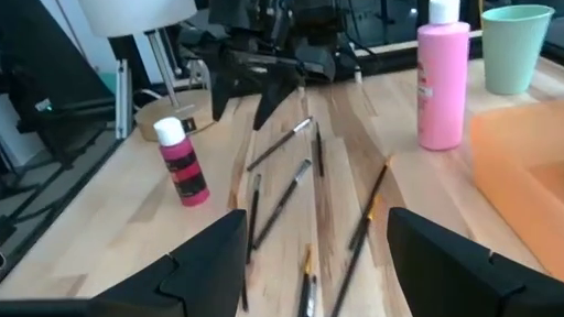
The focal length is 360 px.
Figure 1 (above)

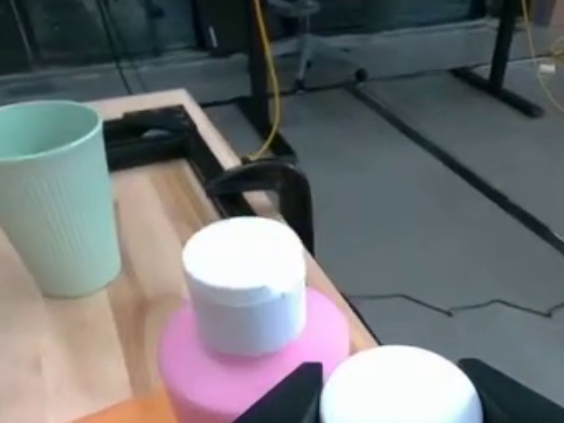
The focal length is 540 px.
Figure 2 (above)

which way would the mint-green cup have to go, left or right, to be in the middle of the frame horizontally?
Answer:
right
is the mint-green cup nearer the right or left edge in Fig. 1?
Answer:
right
